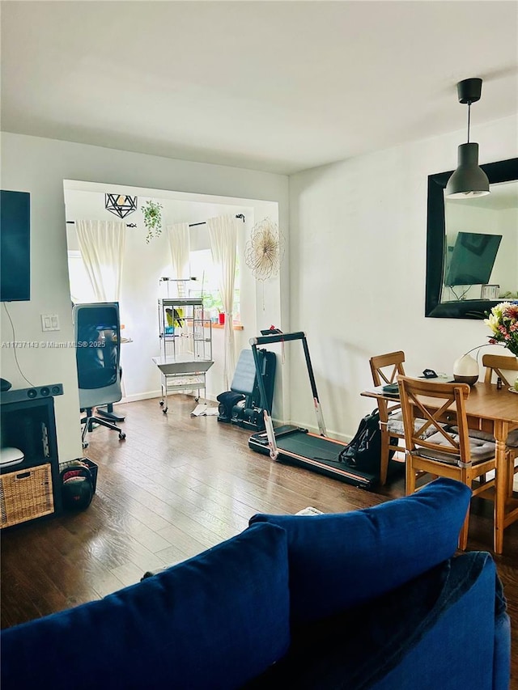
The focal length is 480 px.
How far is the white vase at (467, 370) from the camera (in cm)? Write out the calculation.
Edge pixels: (470, 354), (470, 386)
True size ≈ 20.8 cm
Apparent size = 386 − 354 = 32 px
Depth = focal length × true size / apparent size = 480 × 20.8 / 32 = 312.0 cm
